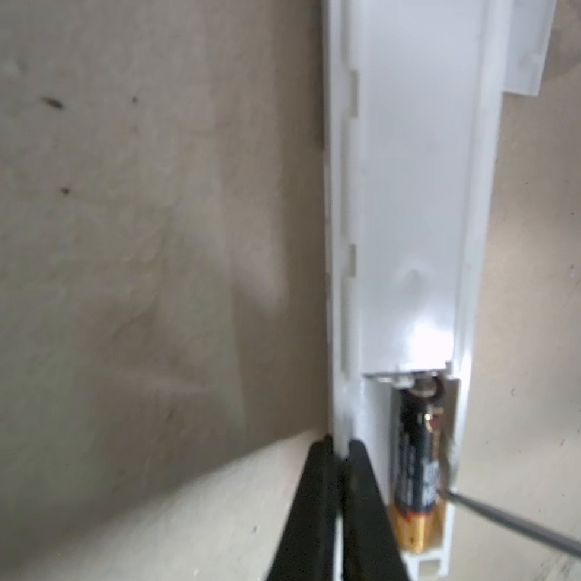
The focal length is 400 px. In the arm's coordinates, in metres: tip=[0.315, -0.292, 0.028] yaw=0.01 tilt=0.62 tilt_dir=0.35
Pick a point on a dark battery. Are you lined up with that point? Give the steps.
Dark battery: pixel (416, 516)
Spot straight below the gripper: (304, 430)
Offset right in the picture ≈ 0.018 m
Offset up in the picture ≈ -0.015 m
Picture right, in the arm's axes = (cos(yaw), sin(yaw)) = (cos(0.01), sin(0.01)) = (1.000, 0.010)
Picture up, in the arm's axes = (-sin(yaw), cos(yaw)) = (-0.010, 1.000)
Move = offset right × picture right + offset up × picture up = 0.018 × (1.000, 0.010) + (-0.015) × (-0.010, 1.000) = (0.018, -0.015) m
New position = tip + move = (0.315, -0.292) + (0.018, -0.015) = (0.333, -0.307) m
Distance to move = √(0.018² + (-0.015)²) = 0.023 m
Lined up (within 0.02 m)? 0.023 ≥ 0.02, so no
